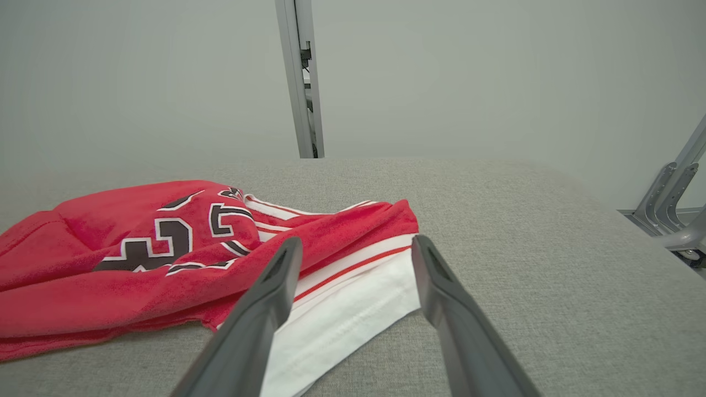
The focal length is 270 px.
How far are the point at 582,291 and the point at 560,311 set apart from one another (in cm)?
3.4

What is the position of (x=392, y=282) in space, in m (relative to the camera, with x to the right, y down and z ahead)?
(0.027, 0.056, 0.183)

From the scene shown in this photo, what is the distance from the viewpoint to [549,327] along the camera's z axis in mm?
180

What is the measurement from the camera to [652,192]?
2.379ft

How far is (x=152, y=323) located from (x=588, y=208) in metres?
0.426

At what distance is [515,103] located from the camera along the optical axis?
23.92 inches

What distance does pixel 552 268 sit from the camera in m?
0.223

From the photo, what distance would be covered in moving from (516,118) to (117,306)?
74.4 centimetres

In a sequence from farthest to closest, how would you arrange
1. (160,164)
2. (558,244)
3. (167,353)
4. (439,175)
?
1. (160,164)
2. (439,175)
3. (558,244)
4. (167,353)

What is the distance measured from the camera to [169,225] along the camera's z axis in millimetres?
204

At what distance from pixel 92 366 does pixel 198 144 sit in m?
0.587

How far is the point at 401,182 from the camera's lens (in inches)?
13.47

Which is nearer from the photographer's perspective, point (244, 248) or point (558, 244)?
point (244, 248)

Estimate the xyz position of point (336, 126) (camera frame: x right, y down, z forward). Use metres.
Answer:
(-0.036, -0.169, 0.650)

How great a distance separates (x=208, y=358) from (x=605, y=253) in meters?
0.319

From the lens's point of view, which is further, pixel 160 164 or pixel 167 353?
pixel 160 164

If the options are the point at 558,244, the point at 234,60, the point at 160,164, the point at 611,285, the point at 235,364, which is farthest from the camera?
the point at 160,164

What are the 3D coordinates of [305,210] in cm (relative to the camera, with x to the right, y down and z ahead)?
(-4.8, 1.4, 28.3)

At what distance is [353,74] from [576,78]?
0.483 meters

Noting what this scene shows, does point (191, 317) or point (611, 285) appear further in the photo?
point (611, 285)

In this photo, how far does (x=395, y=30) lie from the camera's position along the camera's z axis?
0.538m

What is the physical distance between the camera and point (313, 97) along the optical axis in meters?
0.613

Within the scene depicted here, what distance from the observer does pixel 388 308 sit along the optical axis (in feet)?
0.580
